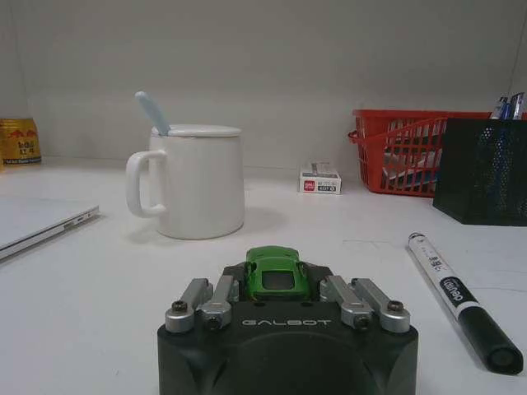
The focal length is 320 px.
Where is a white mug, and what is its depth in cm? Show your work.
Location: (196, 176)
Opposite edges: (126, 182), (243, 182)
Size in pixels = 243 - 126 = 117 px
Real size ≈ 10.3 cm
Depth = focal length × real size / size in pixels = 320 × 10.3 / 117 = 28.2 cm
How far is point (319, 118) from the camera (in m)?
0.60
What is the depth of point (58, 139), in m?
0.73
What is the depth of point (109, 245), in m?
0.27
